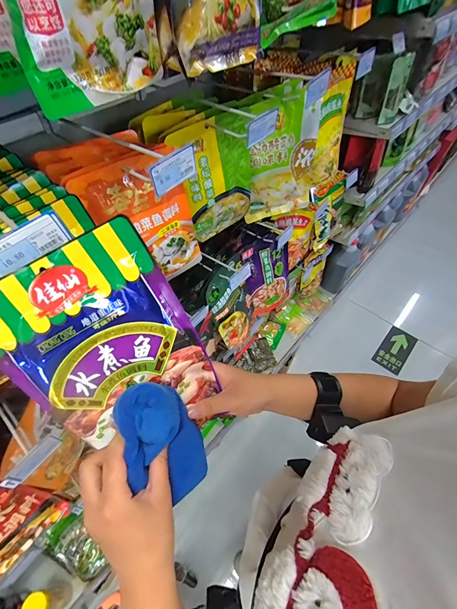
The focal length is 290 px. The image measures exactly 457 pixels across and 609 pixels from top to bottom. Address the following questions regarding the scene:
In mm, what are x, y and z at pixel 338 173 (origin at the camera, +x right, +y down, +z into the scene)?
(392, -468, 1029)

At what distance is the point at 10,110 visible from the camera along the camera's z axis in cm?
50.1

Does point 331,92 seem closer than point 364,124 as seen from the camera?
Yes

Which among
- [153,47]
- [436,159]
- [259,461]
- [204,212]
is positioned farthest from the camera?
[436,159]

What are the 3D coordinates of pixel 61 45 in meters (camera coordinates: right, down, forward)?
(-0.164, -0.254, 0.282)

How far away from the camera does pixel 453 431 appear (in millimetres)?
214

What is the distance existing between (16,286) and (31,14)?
0.806ft

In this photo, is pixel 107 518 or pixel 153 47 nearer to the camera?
pixel 107 518

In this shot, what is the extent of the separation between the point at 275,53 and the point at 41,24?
2.513ft

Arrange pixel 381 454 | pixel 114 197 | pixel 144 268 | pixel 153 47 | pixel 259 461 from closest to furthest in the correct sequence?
pixel 381 454 → pixel 144 268 → pixel 153 47 → pixel 114 197 → pixel 259 461

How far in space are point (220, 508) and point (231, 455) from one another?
207 millimetres

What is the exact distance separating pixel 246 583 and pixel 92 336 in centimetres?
40.0

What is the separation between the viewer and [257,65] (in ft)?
2.403

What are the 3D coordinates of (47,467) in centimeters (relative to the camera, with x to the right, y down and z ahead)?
(-41.6, 37.4, 66.2)

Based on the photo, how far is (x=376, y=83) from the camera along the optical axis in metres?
0.884

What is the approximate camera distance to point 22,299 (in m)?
0.274

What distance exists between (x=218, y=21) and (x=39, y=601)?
4.483 ft

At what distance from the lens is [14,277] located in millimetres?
270

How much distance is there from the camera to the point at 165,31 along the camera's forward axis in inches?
14.80

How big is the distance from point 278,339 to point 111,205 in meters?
1.186

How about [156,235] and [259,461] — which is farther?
[259,461]

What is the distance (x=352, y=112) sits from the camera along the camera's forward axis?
38.62 inches

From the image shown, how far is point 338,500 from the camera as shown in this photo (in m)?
0.228
